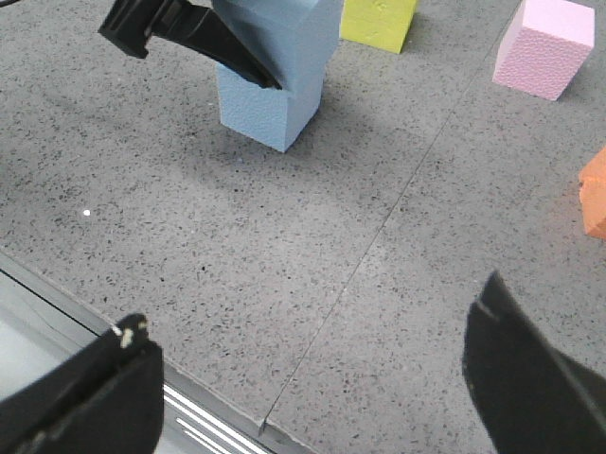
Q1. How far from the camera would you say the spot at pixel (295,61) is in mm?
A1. 291

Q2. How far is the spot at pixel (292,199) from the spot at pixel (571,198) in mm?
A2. 218

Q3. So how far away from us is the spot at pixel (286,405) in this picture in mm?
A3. 262

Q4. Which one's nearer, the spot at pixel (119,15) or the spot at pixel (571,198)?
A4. spot at pixel (119,15)

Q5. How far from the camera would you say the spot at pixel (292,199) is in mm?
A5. 343

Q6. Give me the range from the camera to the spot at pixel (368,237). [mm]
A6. 330

